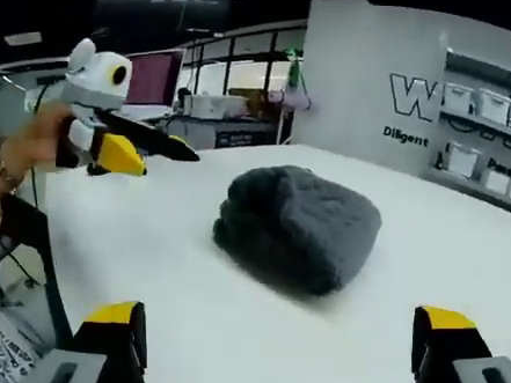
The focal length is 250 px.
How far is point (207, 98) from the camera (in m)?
2.196
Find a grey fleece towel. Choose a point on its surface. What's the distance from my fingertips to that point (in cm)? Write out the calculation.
Where the fingertips would meet: at (300, 292), depth ≈ 12.8 cm
Grey fleece towel: at (294, 227), depth ≈ 23.7 cm
Ahead = object depth − fingertip depth = 23.7 − 12.8 = 10.9 cm
Right of the fingertips ≈ 0.3 cm
Down from the fingertips ≈ -2.2 cm
Total distance = √(ahead² + right² + down²) = √(10.9² + 0.3² + (-2.2)²) = 11.1 cm
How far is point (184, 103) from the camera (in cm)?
265.1
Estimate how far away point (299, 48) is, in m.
3.323
